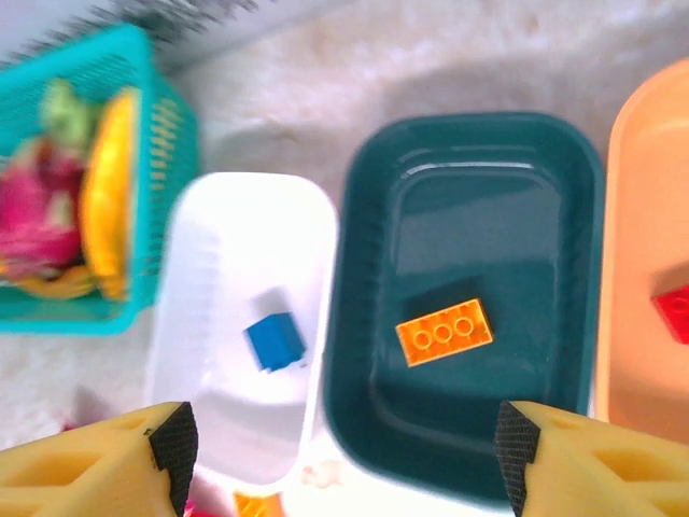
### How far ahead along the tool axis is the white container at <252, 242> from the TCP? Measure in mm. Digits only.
309

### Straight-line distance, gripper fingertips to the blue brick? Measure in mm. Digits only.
271

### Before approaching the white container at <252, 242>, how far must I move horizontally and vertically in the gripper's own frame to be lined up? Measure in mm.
left by 88 / down by 88

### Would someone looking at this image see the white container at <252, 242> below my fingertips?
no

